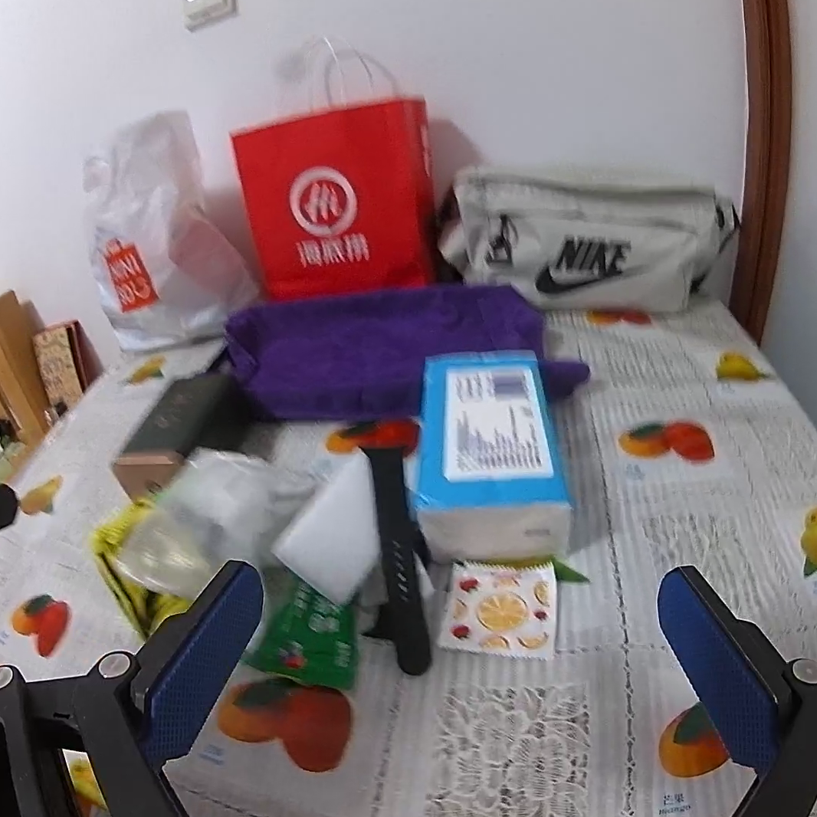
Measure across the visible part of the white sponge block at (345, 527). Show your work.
Actual size ~ 5.0 cm
Endpoints: (311, 499), (379, 555)
Apparent size = sqrt((379 - 311)**2 + (555 - 499)**2) = 88 px
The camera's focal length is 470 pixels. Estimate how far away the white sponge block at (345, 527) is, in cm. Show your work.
Depth = focal length * actual size / apparent size = 470 * 5.0 / 88 = 26.7 cm
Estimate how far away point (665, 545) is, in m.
0.29
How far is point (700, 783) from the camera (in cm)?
16.4
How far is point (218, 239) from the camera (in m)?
0.54
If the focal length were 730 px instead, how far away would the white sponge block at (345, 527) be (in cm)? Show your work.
Depth = focal length * actual size / apparent size = 730 * 5.0 / 88 = 41.5 cm
